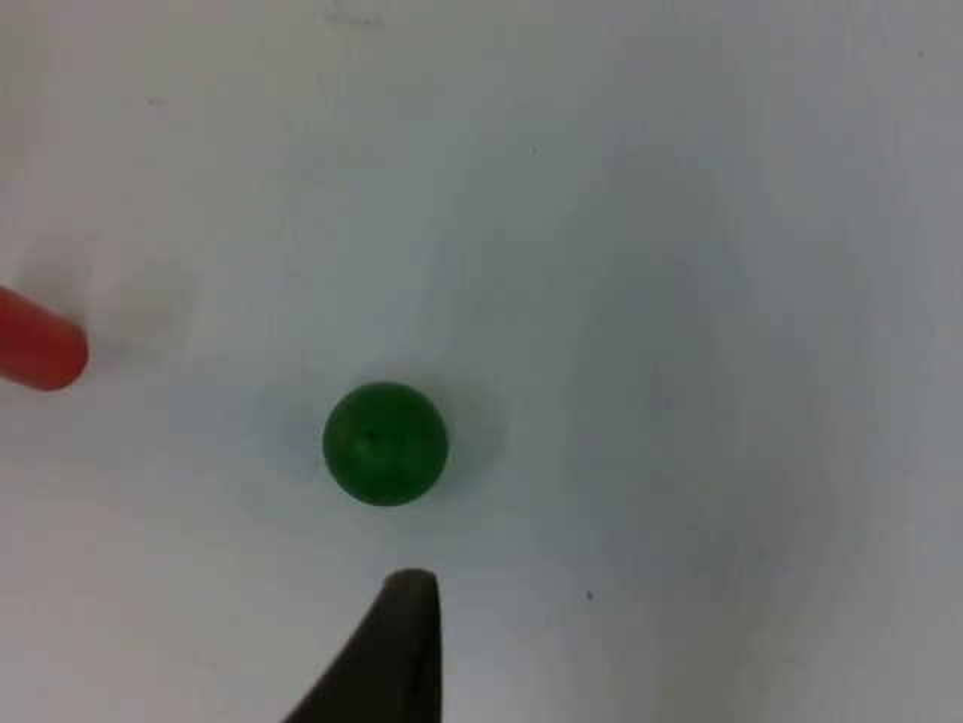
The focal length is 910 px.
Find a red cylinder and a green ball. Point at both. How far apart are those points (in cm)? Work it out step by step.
Red cylinder: at (38, 347), depth ≈ 32.7 cm
Green ball: at (387, 440), depth ≈ 31.5 cm
Offset in the image plane ≈ 12.8 cm
Depth offset = 32.7 - 31.5 = 1.2 cm
Distance = √(offset in the image plane² + depth offset²) = √(12.8² + 1.2²) = 12.9 cm
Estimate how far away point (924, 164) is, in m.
0.37
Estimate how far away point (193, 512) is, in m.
0.35
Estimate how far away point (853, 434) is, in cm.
34.8
